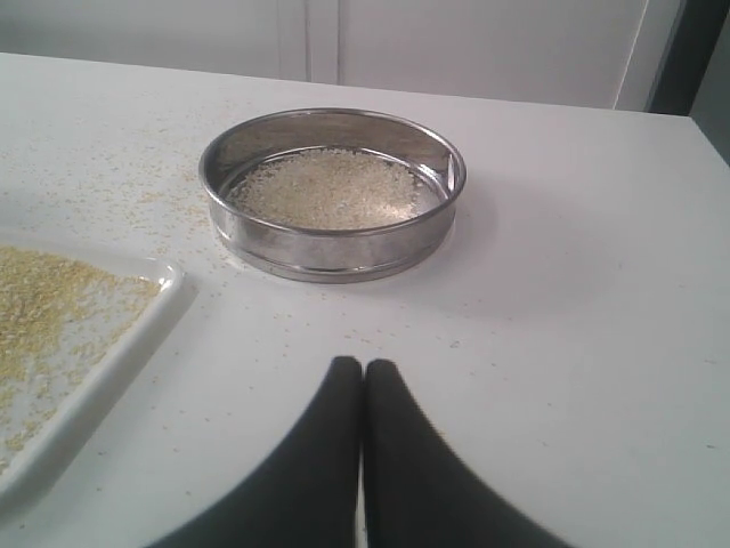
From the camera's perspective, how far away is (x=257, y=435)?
0.958 feet

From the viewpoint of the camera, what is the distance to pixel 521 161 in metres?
0.559

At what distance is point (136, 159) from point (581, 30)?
2.375ft

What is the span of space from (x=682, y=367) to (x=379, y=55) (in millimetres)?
771

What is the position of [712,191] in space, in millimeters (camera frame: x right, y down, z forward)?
(319, -53, 519)

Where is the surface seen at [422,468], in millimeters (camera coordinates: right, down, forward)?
(8, 30, 76)

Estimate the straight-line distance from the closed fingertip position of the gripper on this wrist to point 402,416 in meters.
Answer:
0.030

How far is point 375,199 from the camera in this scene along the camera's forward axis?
0.483m

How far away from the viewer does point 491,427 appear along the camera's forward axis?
0.300 m

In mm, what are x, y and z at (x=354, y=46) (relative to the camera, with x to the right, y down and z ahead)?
(-16, -350, 973)

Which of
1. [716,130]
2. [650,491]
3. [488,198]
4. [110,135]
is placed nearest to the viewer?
[650,491]

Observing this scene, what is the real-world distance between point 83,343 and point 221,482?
0.136m

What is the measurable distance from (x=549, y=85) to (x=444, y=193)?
0.597 meters

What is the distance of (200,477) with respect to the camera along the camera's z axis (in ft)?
0.892

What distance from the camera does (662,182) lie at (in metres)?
0.531

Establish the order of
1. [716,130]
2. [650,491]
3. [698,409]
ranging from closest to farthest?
[650,491] → [698,409] → [716,130]

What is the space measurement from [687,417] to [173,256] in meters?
0.346

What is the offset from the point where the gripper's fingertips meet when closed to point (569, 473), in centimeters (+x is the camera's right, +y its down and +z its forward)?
(10.2, 7.8, 15.9)

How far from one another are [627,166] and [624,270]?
0.181 m

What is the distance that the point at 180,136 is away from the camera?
58.7cm

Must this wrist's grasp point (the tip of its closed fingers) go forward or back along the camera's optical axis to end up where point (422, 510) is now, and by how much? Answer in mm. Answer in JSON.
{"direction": "back", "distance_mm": 54}

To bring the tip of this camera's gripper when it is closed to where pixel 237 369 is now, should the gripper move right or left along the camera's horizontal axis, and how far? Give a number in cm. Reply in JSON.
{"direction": "left", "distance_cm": 7.3}

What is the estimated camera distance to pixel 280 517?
0.063 meters

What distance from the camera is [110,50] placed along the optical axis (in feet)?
3.570

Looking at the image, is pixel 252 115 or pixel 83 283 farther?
pixel 252 115

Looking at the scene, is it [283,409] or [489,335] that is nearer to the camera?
[283,409]
